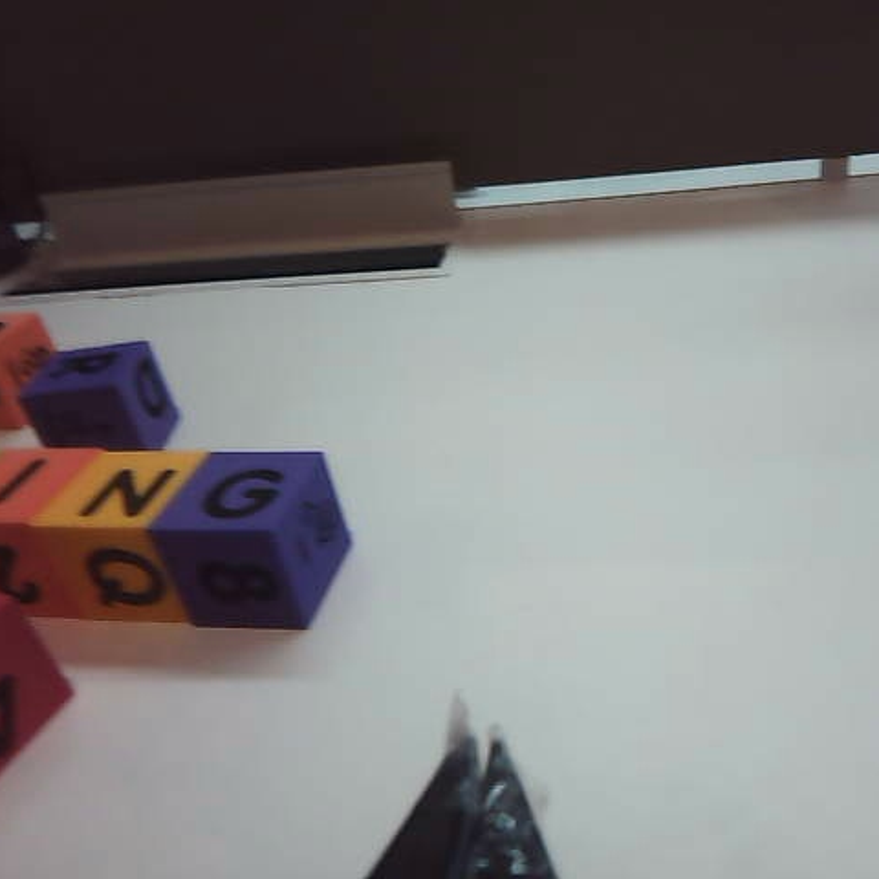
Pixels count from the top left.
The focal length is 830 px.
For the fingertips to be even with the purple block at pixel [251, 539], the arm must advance 17.7 centimeters.
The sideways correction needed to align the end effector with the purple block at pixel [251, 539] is 10.7 centimeters to the left.
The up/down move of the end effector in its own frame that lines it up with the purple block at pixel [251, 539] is 11.0 centimeters down.
